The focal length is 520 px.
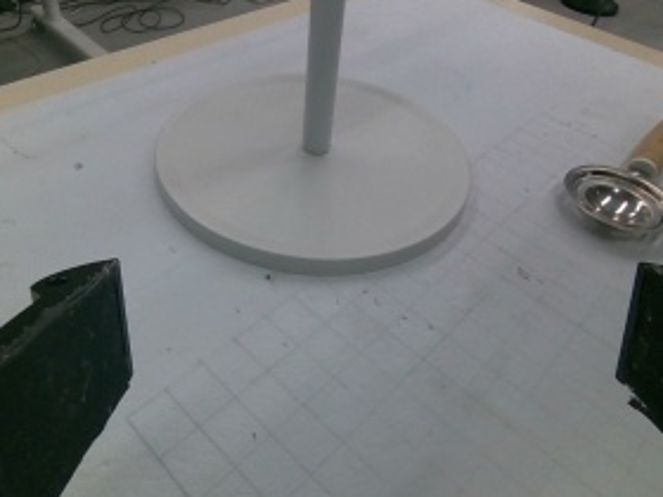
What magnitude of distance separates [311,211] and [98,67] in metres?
0.253

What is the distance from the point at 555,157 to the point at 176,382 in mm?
316

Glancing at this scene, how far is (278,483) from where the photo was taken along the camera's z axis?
0.202 meters

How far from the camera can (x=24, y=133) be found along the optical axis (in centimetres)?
34.6

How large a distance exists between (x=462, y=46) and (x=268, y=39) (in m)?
0.194

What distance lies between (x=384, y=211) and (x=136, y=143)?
17.9 cm

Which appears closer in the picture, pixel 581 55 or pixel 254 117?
pixel 254 117

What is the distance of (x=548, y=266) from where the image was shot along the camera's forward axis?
306 millimetres

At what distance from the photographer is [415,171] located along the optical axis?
0.341 m

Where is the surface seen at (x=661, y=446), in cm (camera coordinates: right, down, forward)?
(14.8, 8.9, 23.1)

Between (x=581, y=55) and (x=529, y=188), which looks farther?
(x=581, y=55)

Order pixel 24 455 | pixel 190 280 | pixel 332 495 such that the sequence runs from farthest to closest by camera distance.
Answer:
pixel 190 280
pixel 332 495
pixel 24 455

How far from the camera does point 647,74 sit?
51.8 centimetres

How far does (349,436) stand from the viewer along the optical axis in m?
0.219

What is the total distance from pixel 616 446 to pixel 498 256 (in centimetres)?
11.7

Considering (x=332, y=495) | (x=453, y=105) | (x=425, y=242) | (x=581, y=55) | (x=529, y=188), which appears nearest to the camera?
(x=332, y=495)

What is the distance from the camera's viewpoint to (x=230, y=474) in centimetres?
20.3

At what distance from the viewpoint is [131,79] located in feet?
1.339

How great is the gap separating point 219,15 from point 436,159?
1911 millimetres

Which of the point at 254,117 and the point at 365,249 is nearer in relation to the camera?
the point at 365,249

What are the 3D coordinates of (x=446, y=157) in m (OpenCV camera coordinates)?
(0.079, -0.063, 0.356)

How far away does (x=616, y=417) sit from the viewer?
0.239 m

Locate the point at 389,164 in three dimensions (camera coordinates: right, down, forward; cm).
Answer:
(3.8, -5.6, 34.4)
